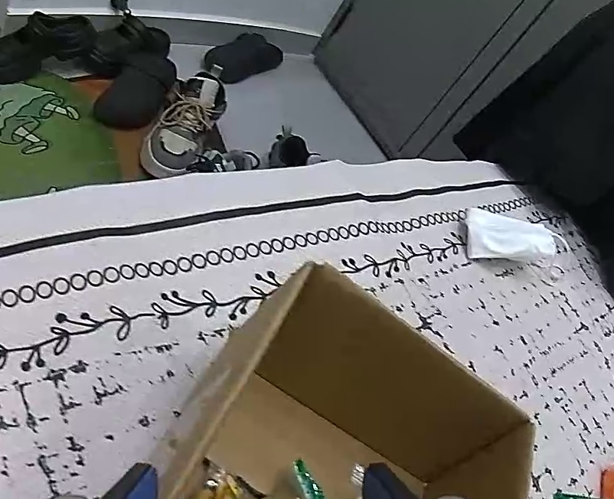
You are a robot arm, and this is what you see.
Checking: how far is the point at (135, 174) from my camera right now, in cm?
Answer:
103.1 cm from the camera.
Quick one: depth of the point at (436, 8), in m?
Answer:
1.345 m.
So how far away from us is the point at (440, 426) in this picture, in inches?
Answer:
Depth: 12.1 in.
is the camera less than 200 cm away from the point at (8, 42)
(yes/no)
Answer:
Yes
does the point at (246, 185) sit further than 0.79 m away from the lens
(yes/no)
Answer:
No
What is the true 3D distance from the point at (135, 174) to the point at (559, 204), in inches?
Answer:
I get 28.9 in.
